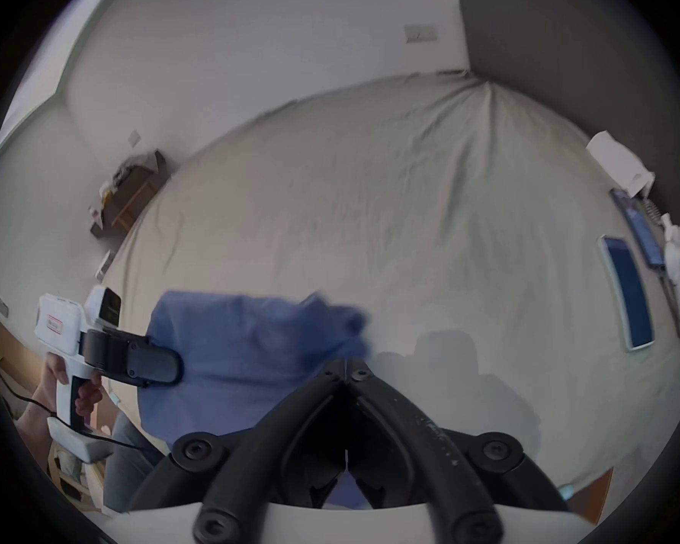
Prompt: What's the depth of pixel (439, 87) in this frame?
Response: 55.4 centimetres

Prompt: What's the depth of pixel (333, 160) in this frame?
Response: 38.3 centimetres

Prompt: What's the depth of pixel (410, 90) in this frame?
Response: 57.9 centimetres

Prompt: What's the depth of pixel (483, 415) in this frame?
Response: 11.9 centimetres

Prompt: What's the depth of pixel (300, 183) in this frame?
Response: 36.9 centimetres

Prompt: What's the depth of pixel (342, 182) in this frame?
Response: 33.0 centimetres

